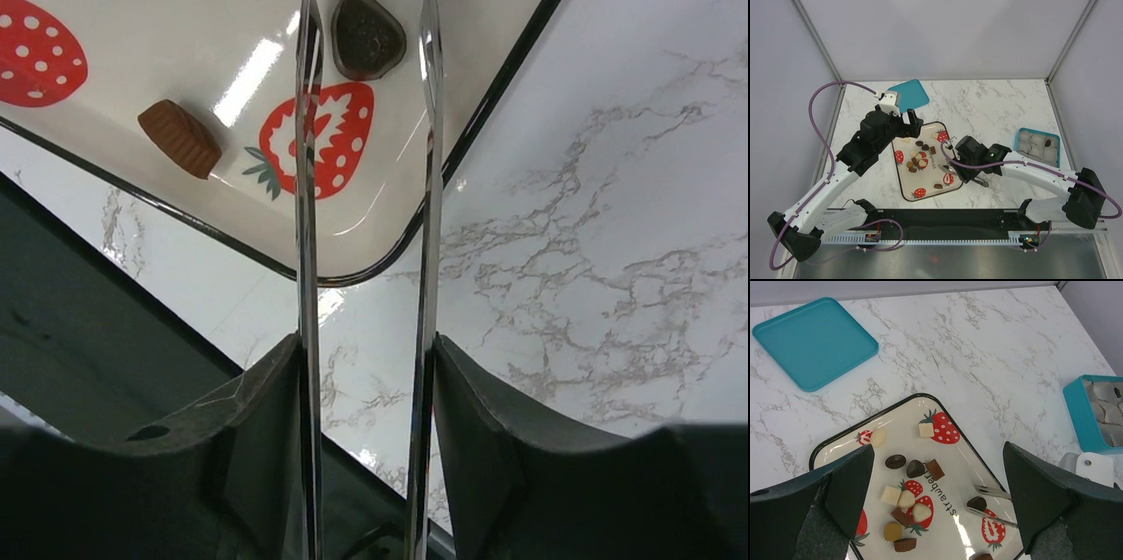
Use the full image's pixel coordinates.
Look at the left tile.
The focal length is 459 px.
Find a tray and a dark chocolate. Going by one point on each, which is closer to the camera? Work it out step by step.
Tray: pixel (352, 223), depth ≈ 22.2 cm
Dark chocolate: pixel (366, 36), depth ≈ 17.9 cm
Depths: 17.9 < 22.2
Closer: dark chocolate
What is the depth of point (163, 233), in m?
0.237
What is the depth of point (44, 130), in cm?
20.8
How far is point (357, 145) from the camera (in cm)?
20.8
